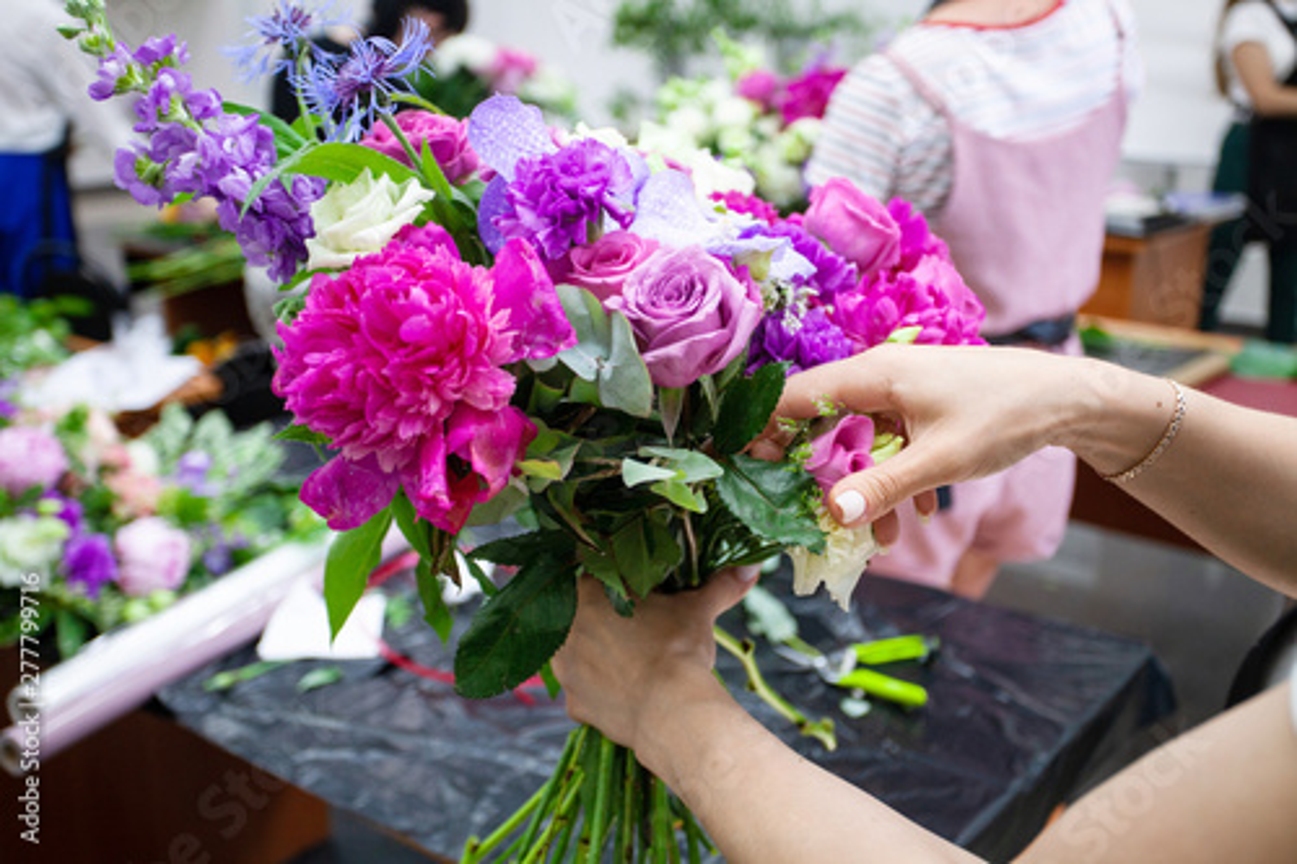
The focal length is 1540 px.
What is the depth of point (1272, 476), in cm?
96.9
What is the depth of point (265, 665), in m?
1.359
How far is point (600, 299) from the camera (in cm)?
88.9
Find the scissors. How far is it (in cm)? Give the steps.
Position in the image: (867, 657)
Endpoints: (776, 652), (929, 657)
Size in the image = √((929 − 776)² + (657 − 652)²) = 153 px
Real size ≈ 13.3 cm
Distance = focal length × real size ÷ size in the image = 1540 × 13.3 ÷ 153 = 133.9 cm
